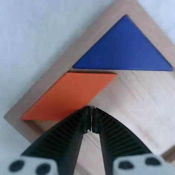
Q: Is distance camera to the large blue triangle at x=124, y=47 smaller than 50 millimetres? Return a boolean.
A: false
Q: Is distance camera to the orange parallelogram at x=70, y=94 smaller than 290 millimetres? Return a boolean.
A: true
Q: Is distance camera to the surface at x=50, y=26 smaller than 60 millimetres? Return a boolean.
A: false
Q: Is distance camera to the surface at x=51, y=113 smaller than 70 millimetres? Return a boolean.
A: false
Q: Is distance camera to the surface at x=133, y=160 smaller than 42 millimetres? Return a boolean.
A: false
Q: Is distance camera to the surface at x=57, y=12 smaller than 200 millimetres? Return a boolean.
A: true
